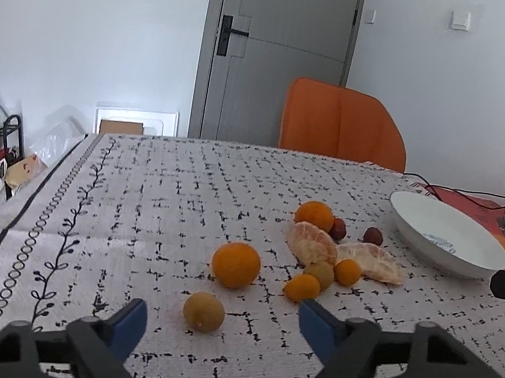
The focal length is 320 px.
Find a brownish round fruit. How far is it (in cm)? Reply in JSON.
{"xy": [203, 311], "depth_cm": 20.7}
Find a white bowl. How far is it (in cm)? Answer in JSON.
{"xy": [445, 236], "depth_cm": 41.2}
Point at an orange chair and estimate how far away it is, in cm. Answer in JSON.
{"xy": [340, 124], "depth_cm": 92.9}
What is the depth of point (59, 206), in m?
0.314
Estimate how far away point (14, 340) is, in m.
0.078
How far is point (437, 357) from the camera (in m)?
0.076
